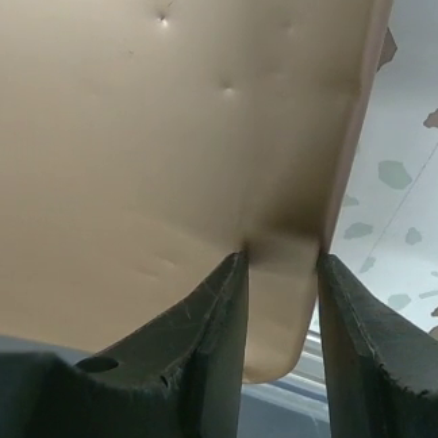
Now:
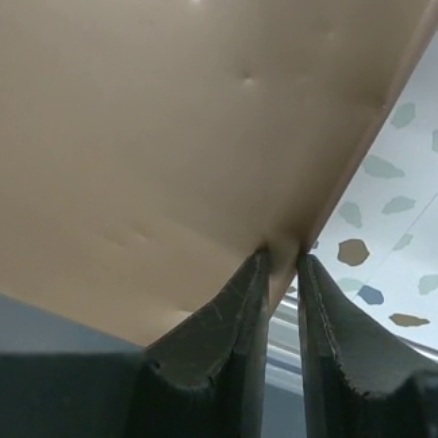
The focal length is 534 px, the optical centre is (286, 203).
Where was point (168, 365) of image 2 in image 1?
on the gripper
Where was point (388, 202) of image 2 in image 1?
[348, 228]
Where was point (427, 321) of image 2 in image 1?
hidden
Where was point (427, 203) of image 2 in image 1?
[384, 228]
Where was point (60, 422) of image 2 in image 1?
on the gripper
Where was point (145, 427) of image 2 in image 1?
on the gripper
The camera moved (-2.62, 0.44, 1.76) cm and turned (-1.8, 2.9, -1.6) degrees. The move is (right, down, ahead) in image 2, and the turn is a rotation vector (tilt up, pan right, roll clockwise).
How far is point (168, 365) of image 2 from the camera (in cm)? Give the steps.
In image 1: it moves with the camera, so can't triangulate
Estimated depth ≈ 7.4 cm
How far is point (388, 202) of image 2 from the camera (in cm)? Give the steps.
In image 1: (348, 228)
Lens distortion: small
Corrected for the turn = (348, 228) rotated by (1.8, -2.9, 1.6) degrees = (320, 212)
Parallax in x = 320 - 388 = -68 px
Pixels from centre = 320 - 286 = 34 px
Depth = (focal length × move right - pixels from centre × move ahead) / parallax = (534 × (-2.62) - 34 × 1.76) / (-68) = (-1399.08 - 59.84) / (-68) = -1458.92 / (-68) = 21.5 cm
